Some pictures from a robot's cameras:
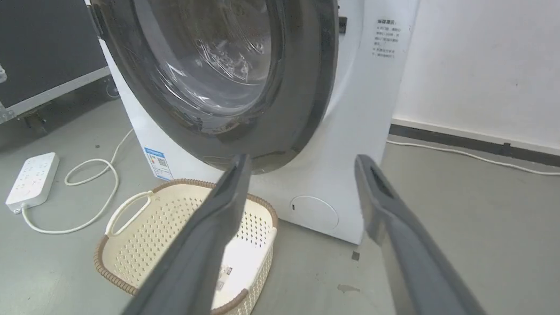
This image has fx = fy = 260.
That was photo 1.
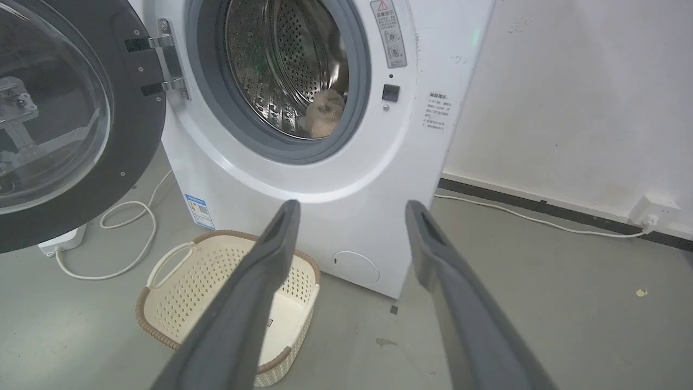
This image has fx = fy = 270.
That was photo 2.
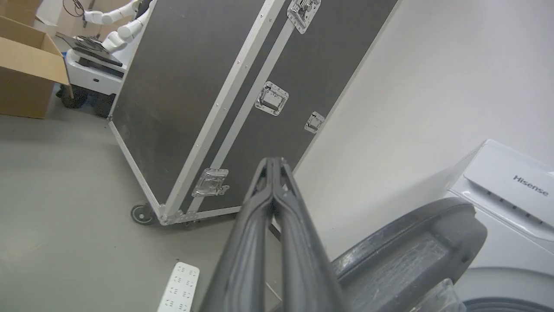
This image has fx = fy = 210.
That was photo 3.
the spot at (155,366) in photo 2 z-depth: 50 cm
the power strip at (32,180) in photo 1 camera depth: 82 cm
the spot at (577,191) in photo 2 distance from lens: 83 cm
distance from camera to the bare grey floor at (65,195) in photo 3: 88 cm
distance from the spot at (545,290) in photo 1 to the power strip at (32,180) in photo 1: 137 cm
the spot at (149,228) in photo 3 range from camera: 94 cm
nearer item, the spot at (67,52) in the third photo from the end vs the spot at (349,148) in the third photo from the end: The spot at (349,148) in the third photo from the end
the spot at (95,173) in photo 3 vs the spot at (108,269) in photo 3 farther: The spot at (95,173) in photo 3
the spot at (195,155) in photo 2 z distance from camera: 59 cm
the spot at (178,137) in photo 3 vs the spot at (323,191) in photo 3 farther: The spot at (323,191) in photo 3
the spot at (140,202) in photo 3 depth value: 106 cm
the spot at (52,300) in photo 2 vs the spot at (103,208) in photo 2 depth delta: 12 cm
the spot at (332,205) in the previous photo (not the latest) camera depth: 51 cm
